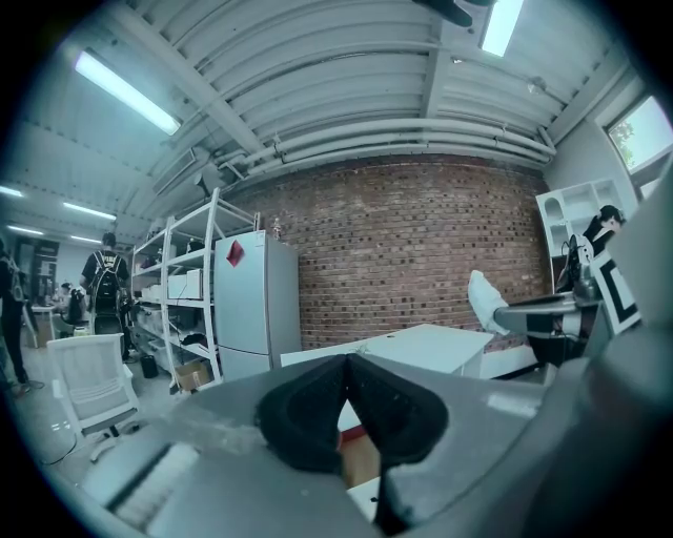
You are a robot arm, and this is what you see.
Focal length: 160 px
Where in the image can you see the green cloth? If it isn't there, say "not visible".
not visible

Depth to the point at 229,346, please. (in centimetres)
Around 104 cm.

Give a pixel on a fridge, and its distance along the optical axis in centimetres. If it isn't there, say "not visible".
255,306, 102 cm

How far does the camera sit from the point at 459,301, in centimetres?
Around 127 cm.

